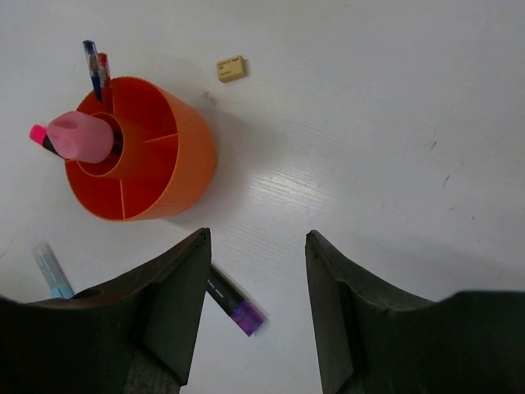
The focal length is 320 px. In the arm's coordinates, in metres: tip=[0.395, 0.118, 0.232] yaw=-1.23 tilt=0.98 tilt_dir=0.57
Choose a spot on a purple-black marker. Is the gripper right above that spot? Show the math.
Purple-black marker: pixel (235, 306)
Going straight down, the gripper lands at: (328, 226)
Error right in the picture ≈ -0.104 m
Error up in the picture ≈ -0.093 m
Picture right, in the arm's axes = (cos(yaw), sin(yaw)) = (cos(-1.23), sin(-1.23)) = (0.334, -0.942)
Picture up, in the arm's axes = (-sin(yaw), cos(yaw)) = (0.942, 0.334)
Move = error right × picture right + error up × picture up = -0.104 × (0.334, -0.942) + (-0.093) × (0.942, 0.334) = (-0.122, 0.067) m
New position = tip + move = (0.395, 0.118) + (-0.122, 0.067) = (0.273, 0.185) m
Length of the move = √((-0.122)² + 0.067²) = 0.139 m
Lined up (within 0.02 m)? 0.139 ≥ 0.02, so no
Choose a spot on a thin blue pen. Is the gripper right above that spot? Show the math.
Thin blue pen: pixel (91, 64)
Going straight down, the gripper lands at: (328, 226)
Error right in the picture ≈ -0.206 m
Error up in the picture ≈ 0.154 m
Picture right, in the arm's axes = (cos(yaw), sin(yaw)) = (cos(-1.23), sin(-1.23)) = (0.334, -0.942)
Picture up, in the arm's axes = (-sin(yaw), cos(yaw)) = (0.942, 0.334)
Move = error right × picture right + error up × picture up = -0.206 × (0.334, -0.942) + 0.154 × (0.942, 0.334) = (0.076, 0.245) m
New position = tip + move = (0.395, 0.118) + (0.076, 0.245) = (0.471, 0.363) m
Length of the move = √(0.076² + 0.245²) = 0.257 m
Lined up (within 0.02 m)? 0.257 ≥ 0.02, so no
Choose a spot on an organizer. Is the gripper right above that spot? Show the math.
Organizer: pixel (184, 164)
Going straight down, the gripper lands at: (328, 226)
Error right in the picture ≈ -0.125 m
Error up in the picture ≈ 0.059 m
Picture right, in the arm's axes = (cos(yaw), sin(yaw)) = (cos(-1.23), sin(-1.23)) = (0.334, -0.942)
Picture up, in the arm's axes = (-sin(yaw), cos(yaw)) = (0.942, 0.334)
Move = error right × picture right + error up × picture up = -0.125 × (0.334, -0.942) + 0.059 × (0.942, 0.334) = (0.014, 0.137) m
New position = tip + move = (0.395, 0.118) + (0.014, 0.137) = (0.409, 0.255) m
Length of the move = √(0.014² + 0.137²) = 0.138 m
Lined up (within 0.02 m)? 0.138 ≥ 0.02, so no
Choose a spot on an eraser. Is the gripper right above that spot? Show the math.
Eraser: pixel (231, 68)
Going straight down, the gripper lands at: (328, 226)
Error right in the picture ≈ -0.111 m
Error up in the picture ≈ 0.185 m
Picture right, in the arm's axes = (cos(yaw), sin(yaw)) = (cos(-1.23), sin(-1.23)) = (0.334, -0.942)
Picture up, in the arm's axes = (-sin(yaw), cos(yaw)) = (0.942, 0.334)
Move = error right × picture right + error up × picture up = -0.111 × (0.334, -0.942) + 0.185 × (0.942, 0.334) = (0.137, 0.166) m
New position = tip + move = (0.395, 0.118) + (0.137, 0.166) = (0.532, 0.284) m
Length of the move = √(0.137² + 0.166²) = 0.215 m
Lined up (within 0.02 m)? 0.215 ≥ 0.02, so no
